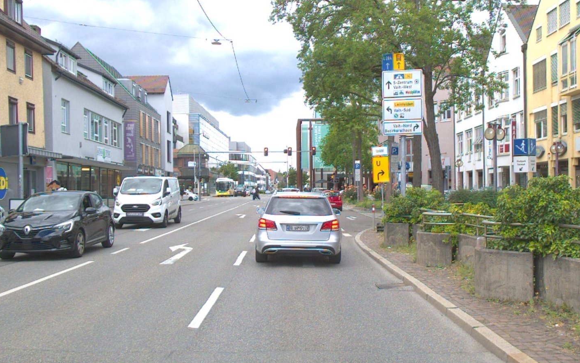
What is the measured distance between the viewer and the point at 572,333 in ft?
21.5

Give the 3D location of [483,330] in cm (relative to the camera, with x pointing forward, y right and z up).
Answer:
(685, 203, -149)

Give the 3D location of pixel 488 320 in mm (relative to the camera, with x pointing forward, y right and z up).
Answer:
(7311, 2224, -1482)

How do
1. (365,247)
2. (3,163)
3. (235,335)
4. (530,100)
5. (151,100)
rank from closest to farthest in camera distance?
(235,335)
(365,247)
(3,163)
(530,100)
(151,100)

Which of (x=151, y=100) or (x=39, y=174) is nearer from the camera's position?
(x=39, y=174)

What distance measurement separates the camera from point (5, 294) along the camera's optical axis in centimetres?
931

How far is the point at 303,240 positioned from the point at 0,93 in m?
23.9

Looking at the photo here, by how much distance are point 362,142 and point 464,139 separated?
12507mm

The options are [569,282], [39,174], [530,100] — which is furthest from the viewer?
[530,100]

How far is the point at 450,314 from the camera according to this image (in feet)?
26.6

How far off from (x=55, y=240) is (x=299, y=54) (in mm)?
19247

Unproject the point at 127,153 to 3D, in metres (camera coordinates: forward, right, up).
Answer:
(55.12, -13.45, 2.18)

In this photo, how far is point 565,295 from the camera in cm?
754

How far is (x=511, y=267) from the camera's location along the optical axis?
849 centimetres

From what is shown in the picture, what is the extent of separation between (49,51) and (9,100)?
5.11 m

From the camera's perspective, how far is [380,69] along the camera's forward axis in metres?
30.2

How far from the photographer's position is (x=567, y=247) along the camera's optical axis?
305 inches

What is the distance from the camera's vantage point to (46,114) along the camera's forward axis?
126 feet

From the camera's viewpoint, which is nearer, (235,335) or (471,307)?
(235,335)

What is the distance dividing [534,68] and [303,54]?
23.7 meters

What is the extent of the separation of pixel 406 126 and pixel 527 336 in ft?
61.1

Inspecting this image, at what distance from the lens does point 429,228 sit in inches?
518

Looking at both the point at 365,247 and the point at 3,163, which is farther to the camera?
the point at 3,163
